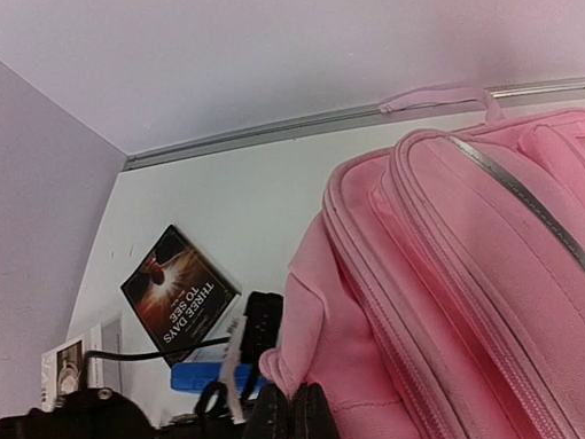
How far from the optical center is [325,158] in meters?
0.56

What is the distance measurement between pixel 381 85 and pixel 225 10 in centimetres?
24.2

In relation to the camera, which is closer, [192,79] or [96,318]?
[192,79]

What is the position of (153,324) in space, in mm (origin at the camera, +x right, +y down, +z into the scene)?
(-213, 163, 567)

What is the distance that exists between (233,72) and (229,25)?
0.10 m

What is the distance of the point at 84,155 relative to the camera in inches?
31.21

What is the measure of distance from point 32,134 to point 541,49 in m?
0.90

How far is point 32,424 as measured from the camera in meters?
0.14

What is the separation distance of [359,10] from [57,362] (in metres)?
0.76

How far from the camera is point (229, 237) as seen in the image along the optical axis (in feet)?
1.92

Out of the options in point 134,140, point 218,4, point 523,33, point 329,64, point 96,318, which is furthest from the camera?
point 134,140

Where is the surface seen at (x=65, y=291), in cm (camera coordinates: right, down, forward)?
(-48.0, 15.8, 73.8)

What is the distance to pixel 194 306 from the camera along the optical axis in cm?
55.0

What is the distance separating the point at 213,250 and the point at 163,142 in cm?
33.8

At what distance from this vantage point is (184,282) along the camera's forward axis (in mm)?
582

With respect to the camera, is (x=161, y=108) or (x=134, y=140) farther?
(x=134, y=140)

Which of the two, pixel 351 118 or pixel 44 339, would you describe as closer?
pixel 351 118

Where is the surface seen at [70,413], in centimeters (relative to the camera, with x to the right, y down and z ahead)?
(-10.3, 9.1, 15.0)

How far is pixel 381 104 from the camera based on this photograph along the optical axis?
551mm

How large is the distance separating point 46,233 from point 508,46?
2.854 feet

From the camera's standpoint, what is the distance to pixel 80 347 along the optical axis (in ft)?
1.96

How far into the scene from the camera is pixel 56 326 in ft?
2.33

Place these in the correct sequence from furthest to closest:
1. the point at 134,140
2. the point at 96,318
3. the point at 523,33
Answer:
the point at 134,140 > the point at 96,318 > the point at 523,33
